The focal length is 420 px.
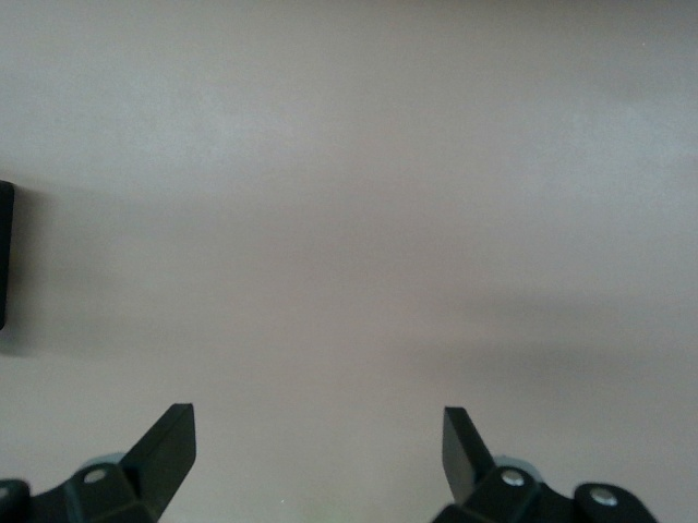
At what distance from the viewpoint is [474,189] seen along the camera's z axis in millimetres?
565

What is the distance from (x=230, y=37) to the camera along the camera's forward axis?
21.58 inches

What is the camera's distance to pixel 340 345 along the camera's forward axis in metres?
0.60

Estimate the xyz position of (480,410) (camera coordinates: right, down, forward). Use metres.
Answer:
(0.187, 0.214, 0.610)

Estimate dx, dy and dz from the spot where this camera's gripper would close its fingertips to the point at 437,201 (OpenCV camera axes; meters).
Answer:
(0.127, -0.144, 0.405)

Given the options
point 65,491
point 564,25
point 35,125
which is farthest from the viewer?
point 35,125

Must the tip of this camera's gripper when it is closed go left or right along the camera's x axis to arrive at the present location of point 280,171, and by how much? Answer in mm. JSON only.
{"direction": "left", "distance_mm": 85}

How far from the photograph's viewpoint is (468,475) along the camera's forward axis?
11.9 cm

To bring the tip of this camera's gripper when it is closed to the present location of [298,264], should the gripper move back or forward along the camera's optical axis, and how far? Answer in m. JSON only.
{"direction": "forward", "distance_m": 0.426}

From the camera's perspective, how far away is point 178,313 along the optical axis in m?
0.61

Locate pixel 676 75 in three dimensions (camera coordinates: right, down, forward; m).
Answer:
(0.414, -0.239, 0.533)

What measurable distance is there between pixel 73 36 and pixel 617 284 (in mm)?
807

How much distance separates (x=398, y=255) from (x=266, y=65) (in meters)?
0.31

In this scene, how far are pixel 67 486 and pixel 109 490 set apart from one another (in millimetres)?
11

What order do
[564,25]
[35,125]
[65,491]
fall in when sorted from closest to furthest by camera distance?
[65,491], [564,25], [35,125]

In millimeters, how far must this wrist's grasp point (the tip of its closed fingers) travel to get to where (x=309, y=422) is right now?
496

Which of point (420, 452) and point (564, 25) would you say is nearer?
point (564, 25)

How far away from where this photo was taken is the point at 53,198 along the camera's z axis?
23.21 inches

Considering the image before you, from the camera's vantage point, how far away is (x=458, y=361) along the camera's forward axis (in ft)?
1.97

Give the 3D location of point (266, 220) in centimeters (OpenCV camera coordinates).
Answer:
(-11.7, -5.9, 58.2)

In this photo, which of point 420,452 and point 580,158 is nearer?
point 580,158

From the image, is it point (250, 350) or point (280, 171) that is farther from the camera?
point (250, 350)

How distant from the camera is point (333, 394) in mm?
616

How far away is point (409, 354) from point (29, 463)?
0.61 meters

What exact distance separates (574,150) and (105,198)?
64.2 cm

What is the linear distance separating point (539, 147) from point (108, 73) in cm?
58.3

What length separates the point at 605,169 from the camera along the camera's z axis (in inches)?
21.81
